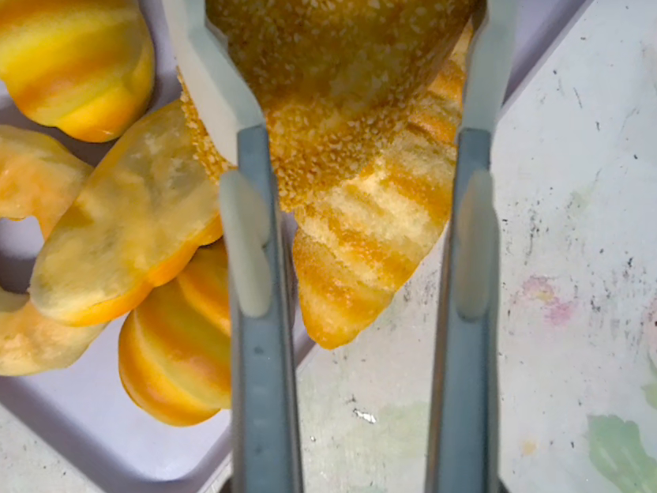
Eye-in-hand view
Prompt: What's the camera-distance offset of the point at x=603, y=102 beyond the point at x=403, y=22 (millimetres)?
Response: 119 mm

Prompt: Which is farther out, the point at x=366, y=148 or the point at x=152, y=291?
Response: The point at x=152, y=291

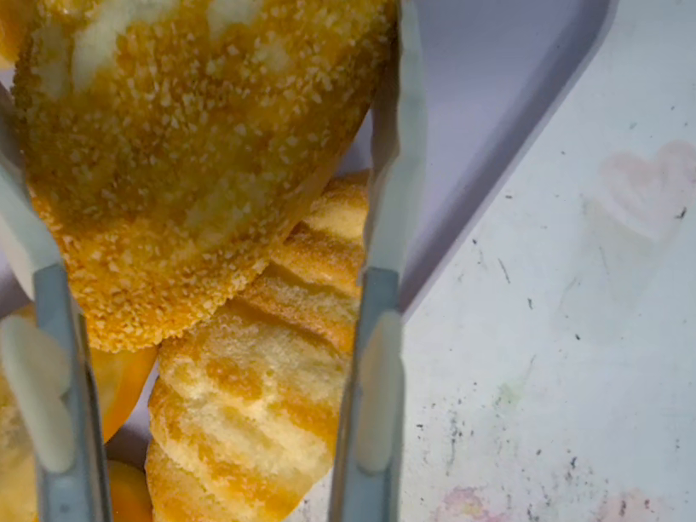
Prompt: What's the camera-distance offset of the point at x=566, y=270 beyond the point at x=60, y=101 (millimetres)?
Response: 129 mm

Prompt: Which is farther out, the point at x=300, y=381 or the point at x=614, y=148?
Response: The point at x=614, y=148

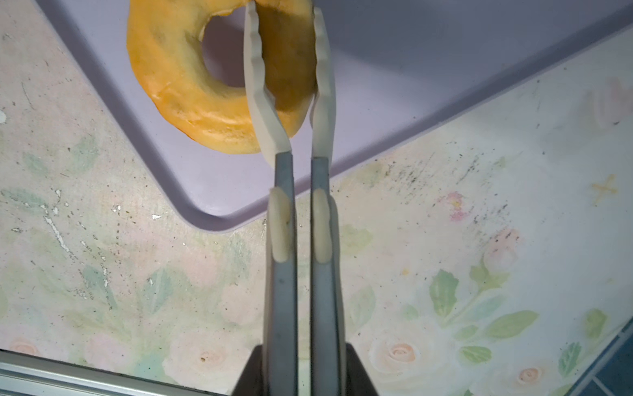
Prompt: What's the camera-distance offset of the point at x=485, y=197 beyond the point at x=168, y=65 (millimetres)?
Response: 114 mm

